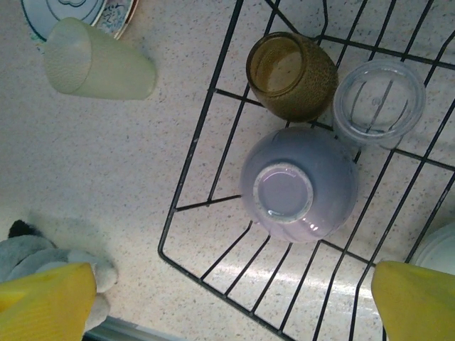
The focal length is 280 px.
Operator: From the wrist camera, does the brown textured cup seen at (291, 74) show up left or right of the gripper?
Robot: right
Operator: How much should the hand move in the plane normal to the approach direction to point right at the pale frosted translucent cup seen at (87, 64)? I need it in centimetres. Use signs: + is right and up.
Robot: (-14.6, +4.8)
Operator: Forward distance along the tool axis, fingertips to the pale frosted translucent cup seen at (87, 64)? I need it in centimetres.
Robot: 23.2
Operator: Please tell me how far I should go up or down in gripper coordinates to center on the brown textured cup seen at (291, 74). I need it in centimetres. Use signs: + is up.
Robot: +4.7
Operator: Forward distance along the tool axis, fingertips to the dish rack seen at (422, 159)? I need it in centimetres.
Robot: 15.9
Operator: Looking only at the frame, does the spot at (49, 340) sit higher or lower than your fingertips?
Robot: lower
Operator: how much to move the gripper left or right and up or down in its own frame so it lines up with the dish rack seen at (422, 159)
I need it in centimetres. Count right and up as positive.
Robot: (+17.1, -2.5)
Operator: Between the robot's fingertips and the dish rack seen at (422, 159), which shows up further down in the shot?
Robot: the robot's fingertips
